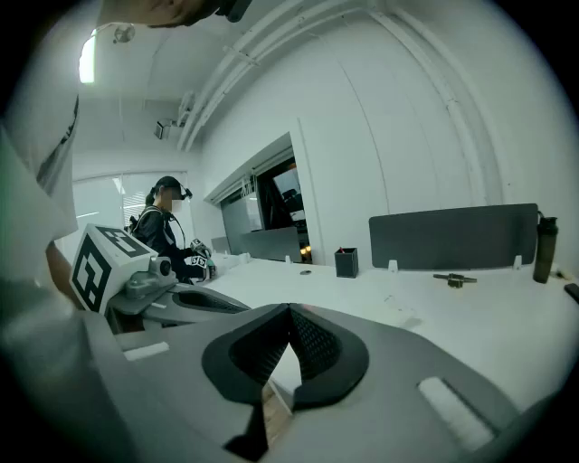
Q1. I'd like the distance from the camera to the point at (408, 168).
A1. About 0.56 metres from the camera.

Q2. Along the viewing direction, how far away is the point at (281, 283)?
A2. The point at (281, 283) sits about 0.65 metres away.

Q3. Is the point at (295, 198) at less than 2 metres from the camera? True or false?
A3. True.

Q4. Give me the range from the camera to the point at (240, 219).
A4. Estimated at 2.14 metres.

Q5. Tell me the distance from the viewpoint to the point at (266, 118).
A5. 1.08 metres from the camera.

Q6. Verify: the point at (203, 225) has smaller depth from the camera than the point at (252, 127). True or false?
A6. False.

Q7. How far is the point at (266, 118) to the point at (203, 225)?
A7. Close to 2.03 metres.

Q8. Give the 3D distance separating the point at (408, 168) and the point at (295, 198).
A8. About 1.20 metres apart.

